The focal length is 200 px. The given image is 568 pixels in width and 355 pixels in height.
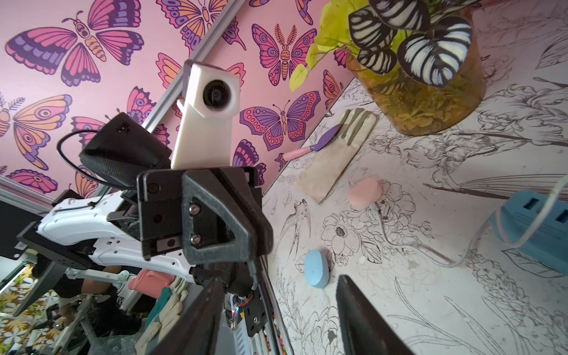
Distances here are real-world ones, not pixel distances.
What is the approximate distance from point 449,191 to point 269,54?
0.580 m

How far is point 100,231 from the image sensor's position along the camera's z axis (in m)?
0.272

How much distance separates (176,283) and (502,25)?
1.105m

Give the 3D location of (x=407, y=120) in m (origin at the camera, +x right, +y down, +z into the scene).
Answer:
(0.219, -0.094, 0.358)

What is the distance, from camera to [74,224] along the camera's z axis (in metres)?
0.276

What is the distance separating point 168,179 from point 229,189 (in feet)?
0.146

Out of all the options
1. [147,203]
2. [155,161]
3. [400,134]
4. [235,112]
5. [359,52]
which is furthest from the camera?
[400,134]

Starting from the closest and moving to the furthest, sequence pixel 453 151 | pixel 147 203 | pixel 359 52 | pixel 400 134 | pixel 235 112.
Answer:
1. pixel 147 203
2. pixel 235 112
3. pixel 359 52
4. pixel 453 151
5. pixel 400 134

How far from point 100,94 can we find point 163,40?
0.715 feet

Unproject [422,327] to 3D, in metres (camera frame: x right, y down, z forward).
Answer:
(0.162, 0.163, 0.240)

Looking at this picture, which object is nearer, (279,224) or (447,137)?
(447,137)

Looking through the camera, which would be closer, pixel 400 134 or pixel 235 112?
pixel 235 112

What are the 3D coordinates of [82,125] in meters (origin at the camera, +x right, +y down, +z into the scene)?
(-0.555, -0.133, 0.533)

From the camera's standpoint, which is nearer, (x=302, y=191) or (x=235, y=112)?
(x=235, y=112)

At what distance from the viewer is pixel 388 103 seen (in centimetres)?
35.0

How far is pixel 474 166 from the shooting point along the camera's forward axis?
28.7 cm

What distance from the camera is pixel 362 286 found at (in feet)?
1.021

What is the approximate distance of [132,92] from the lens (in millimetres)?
544

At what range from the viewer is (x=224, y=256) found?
0.120 metres

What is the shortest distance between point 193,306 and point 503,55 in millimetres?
531

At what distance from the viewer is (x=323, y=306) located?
337 millimetres

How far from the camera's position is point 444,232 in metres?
0.273

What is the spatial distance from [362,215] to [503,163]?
0.194 meters
